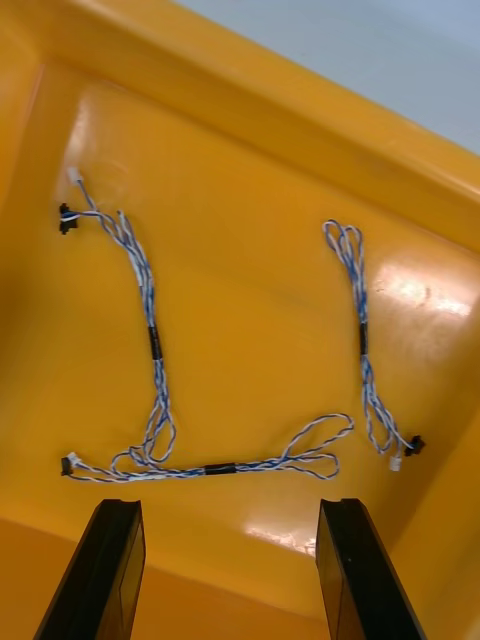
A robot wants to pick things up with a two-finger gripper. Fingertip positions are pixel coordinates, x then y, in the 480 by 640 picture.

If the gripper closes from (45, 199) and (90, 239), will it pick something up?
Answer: Yes

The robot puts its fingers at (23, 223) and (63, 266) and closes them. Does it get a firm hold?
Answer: No

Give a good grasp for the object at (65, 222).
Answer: [[45, 195], [93, 239]]

